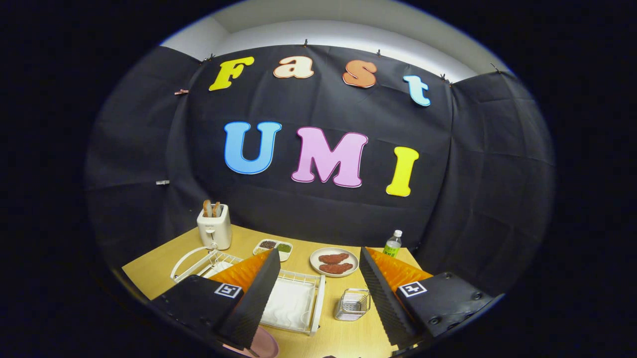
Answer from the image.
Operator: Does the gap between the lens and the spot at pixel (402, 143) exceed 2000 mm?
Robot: No
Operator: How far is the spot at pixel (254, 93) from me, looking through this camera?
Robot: About 672 mm
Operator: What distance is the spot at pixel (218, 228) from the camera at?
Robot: About 490 mm
